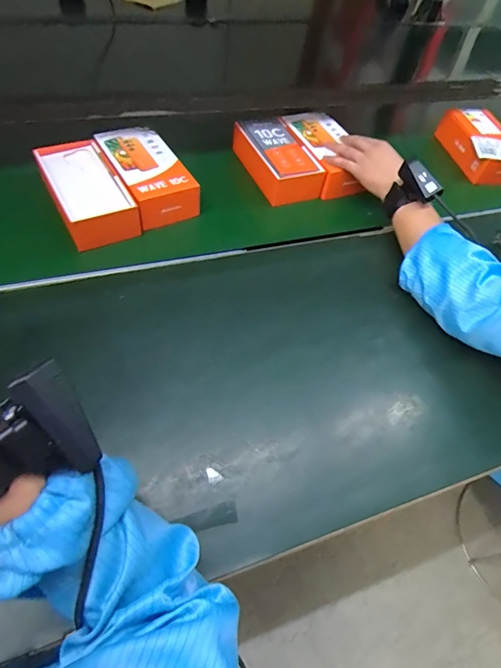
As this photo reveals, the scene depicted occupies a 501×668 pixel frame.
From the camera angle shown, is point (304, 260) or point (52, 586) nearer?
point (52, 586)

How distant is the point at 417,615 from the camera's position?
97.4 cm

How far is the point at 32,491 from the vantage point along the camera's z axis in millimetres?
228

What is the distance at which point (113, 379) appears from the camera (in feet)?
1.530

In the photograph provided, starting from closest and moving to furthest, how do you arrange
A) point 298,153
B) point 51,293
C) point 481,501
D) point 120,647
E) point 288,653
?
1. point 120,647
2. point 51,293
3. point 298,153
4. point 288,653
5. point 481,501

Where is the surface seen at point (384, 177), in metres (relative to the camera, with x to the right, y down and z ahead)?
(0.210, -0.245, 0.613)

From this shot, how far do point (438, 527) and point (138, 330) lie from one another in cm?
106.0

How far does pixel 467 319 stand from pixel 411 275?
99 mm

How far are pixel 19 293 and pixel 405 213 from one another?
0.571 meters

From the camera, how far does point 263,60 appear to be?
1.213 m

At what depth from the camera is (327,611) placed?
962 mm

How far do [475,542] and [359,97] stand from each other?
1.281 m

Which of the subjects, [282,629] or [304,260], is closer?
[304,260]

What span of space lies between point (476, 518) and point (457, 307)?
898mm

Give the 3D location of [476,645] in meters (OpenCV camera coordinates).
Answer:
(0.555, 0.764, 0.960)

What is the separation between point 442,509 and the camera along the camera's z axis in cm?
113.4

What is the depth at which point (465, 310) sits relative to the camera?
506 mm

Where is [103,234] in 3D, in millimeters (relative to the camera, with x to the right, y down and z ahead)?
(-209, -141, 558)

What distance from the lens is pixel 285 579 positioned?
104.4 centimetres

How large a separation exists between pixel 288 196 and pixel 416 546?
3.265 ft

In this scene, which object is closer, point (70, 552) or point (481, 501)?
point (70, 552)

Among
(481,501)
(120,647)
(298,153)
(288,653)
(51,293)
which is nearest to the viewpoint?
(120,647)

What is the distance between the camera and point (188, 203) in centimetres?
60.9
